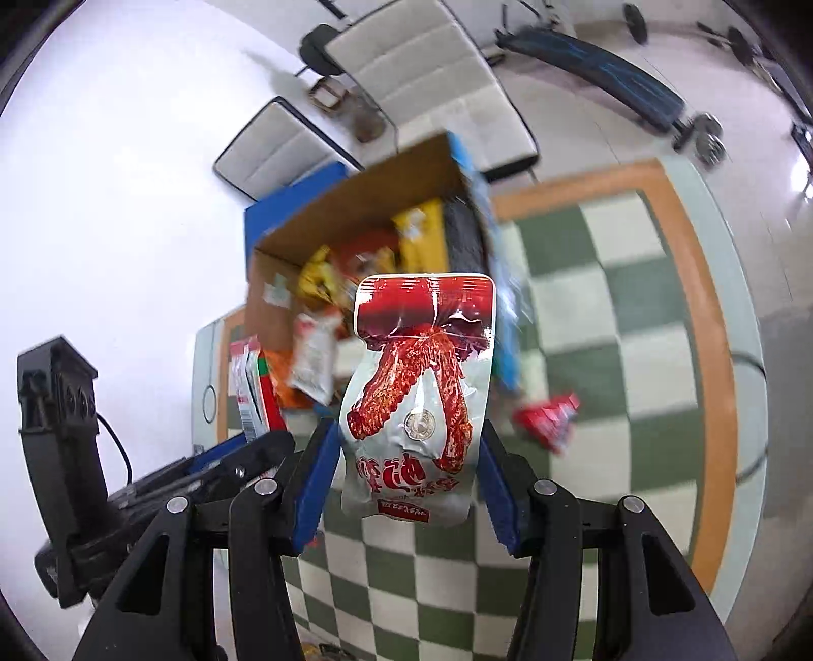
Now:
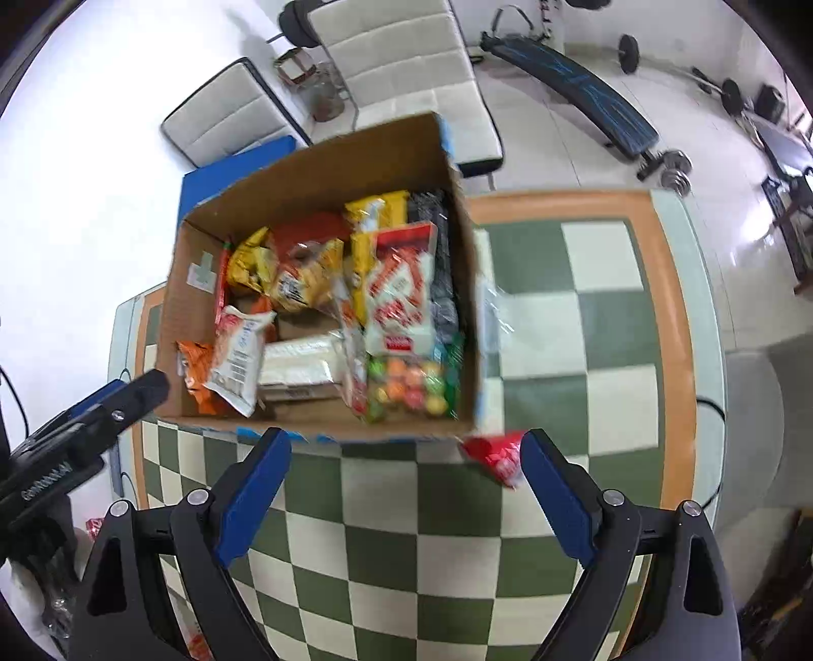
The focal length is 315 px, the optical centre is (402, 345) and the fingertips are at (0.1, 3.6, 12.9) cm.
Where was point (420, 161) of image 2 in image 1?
[444, 173]
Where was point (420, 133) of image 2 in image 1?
[439, 151]
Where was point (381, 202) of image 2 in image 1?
[419, 212]
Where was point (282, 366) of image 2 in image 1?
[352, 359]
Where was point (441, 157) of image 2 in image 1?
[456, 169]
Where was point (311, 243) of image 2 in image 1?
[366, 254]
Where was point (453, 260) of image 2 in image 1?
[484, 254]
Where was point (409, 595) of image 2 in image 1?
[469, 567]
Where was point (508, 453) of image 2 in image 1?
[553, 419]
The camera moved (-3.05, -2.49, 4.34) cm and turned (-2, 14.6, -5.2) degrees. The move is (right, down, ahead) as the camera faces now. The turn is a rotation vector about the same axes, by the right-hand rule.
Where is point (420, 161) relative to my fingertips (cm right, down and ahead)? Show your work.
Same point in image 1: (444, 173)
Lens distortion: too large to triangulate
Depth ~ 27.5 cm
Right of the camera ~ 1.8 cm
Down from the camera ~ -18.4 cm
Offset = (right, down, depth) - fingertips = (1.8, -18.4, 27.5) - (0.1, 3.6, 12.9) = (1.7, -22.0, 14.6) cm
Between the fingers? no
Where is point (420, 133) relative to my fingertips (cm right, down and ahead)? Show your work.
Same point in image 1: (439, 151)
Lens distortion: too large to triangulate
Depth ~ 24.1 cm
Right of the camera ~ 1.7 cm
Down from the camera ~ -19.5 cm
Offset = (right, down, depth) - fingertips = (1.7, -19.5, 24.1) - (0.1, 3.6, 12.9) = (1.6, -23.1, 11.2) cm
Between the fingers? no
